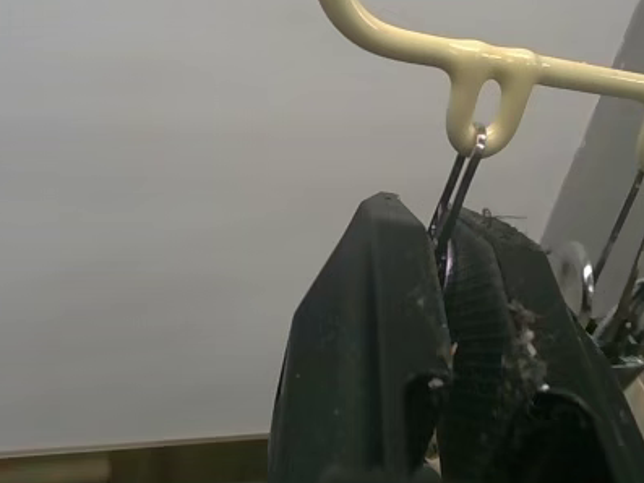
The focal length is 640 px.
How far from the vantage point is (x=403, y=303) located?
2.69 inches

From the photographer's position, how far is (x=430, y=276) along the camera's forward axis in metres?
0.071

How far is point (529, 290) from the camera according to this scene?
0.074 metres

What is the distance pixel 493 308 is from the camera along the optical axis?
0.073 metres

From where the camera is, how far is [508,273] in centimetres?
7.7

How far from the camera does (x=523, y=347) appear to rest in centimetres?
6.9

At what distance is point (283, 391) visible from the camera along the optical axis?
0.071 m
